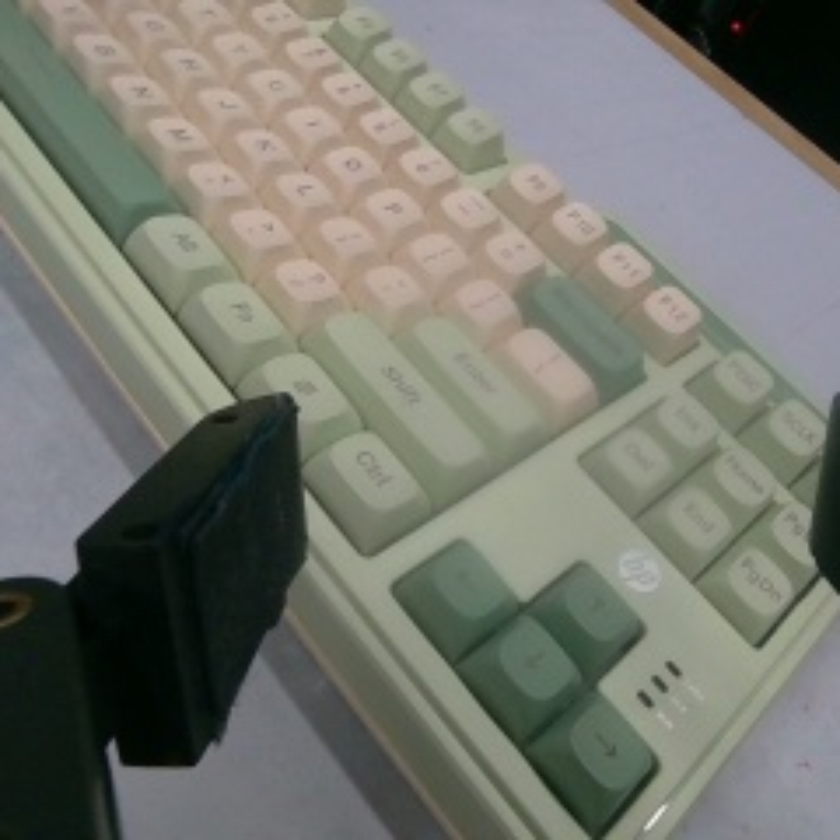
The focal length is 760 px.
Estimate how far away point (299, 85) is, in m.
0.222
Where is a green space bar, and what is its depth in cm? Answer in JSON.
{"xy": [120, 190], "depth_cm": 17.5}
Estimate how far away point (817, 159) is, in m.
0.489
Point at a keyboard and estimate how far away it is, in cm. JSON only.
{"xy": [292, 229], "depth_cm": 19.2}
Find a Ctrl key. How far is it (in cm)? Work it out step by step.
Location: (362, 484)
Endpoints: (330, 444), (403, 534)
Size in pixels = √((403 − 330)² + (534 − 444)²) = 116 px
Real size ≈ 2.3 cm
Depth = focal length × real size / size in pixels = 760 × 2.3 / 116 = 15.1 cm
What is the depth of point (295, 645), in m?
0.153
